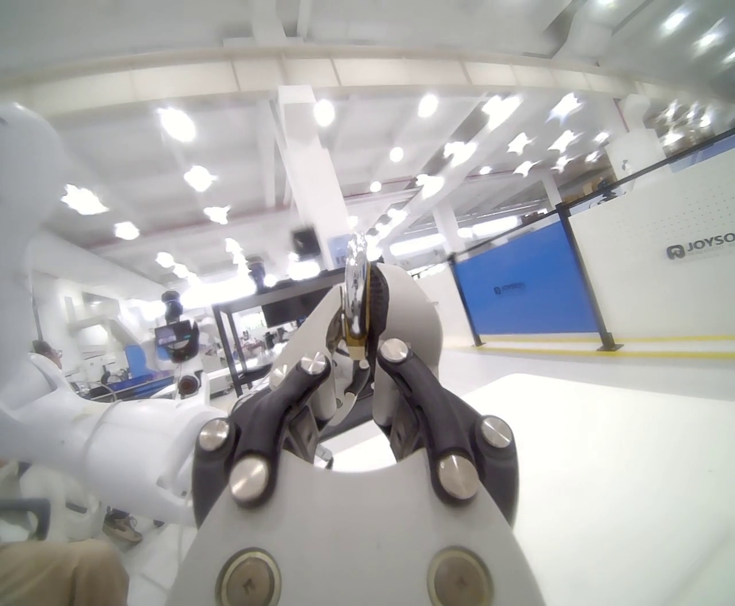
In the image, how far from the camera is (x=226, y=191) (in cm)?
493.8

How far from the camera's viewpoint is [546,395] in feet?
1.688

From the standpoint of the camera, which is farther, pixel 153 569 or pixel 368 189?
pixel 368 189

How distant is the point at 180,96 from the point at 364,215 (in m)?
3.651

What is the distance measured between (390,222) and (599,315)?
181.20 inches

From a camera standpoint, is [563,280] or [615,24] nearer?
[563,280]

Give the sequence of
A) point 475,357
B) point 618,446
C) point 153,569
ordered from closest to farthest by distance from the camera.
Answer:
point 618,446
point 153,569
point 475,357

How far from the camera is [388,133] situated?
15.824ft

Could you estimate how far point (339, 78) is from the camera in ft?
11.255

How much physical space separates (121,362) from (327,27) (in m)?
5.531

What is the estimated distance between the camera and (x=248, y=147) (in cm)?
422.3

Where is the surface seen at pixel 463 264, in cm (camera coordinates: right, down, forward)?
(123.0, -36.6, 338.0)

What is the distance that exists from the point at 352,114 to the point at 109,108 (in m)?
3.073

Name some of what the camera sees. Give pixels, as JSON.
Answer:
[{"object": "lock", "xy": [354, 276]}]

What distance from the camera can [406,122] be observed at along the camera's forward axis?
464.0cm

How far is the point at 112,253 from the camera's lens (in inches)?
200.48

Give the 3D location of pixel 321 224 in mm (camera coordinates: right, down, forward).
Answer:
(-567, -976, 3825)

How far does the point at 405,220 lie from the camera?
20.351 ft
